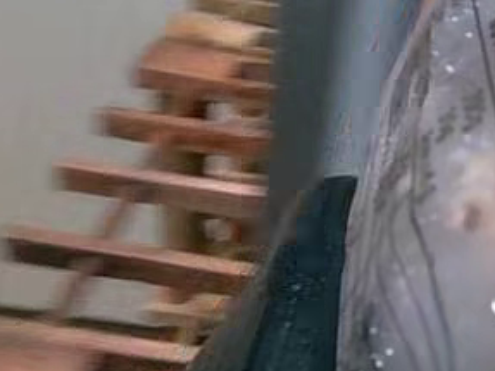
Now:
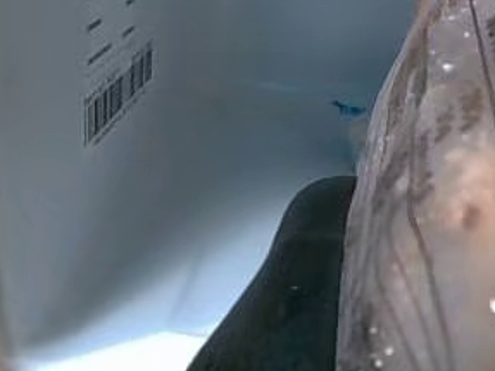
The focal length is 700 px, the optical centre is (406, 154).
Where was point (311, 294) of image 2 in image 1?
on the gripper
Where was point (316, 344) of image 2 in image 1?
on the gripper
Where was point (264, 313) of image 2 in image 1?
on the gripper
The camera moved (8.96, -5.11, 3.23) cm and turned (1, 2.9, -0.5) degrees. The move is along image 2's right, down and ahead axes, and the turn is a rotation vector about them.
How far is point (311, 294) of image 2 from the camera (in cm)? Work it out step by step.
Same point in image 1: it moves with the camera, so can't triangulate
Depth by eye ≈ 6.8 cm
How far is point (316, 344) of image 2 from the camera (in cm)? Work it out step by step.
Same point in image 1: it moves with the camera, so can't triangulate
Depth by eye ≈ 6.4 cm
